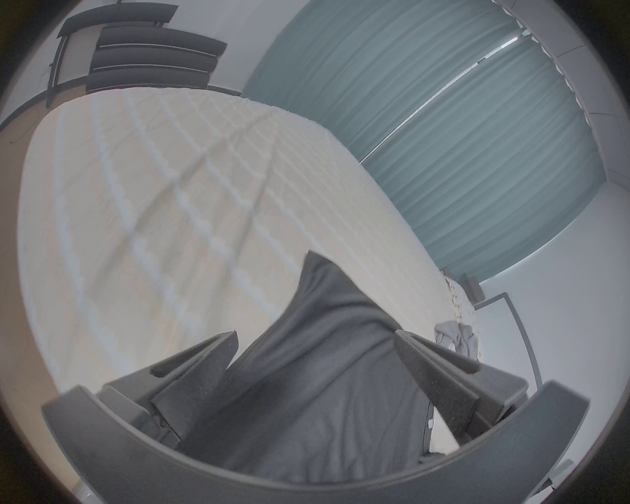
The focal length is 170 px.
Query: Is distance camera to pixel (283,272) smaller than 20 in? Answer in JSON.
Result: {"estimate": true}
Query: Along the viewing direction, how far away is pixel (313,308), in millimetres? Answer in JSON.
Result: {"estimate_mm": 222}
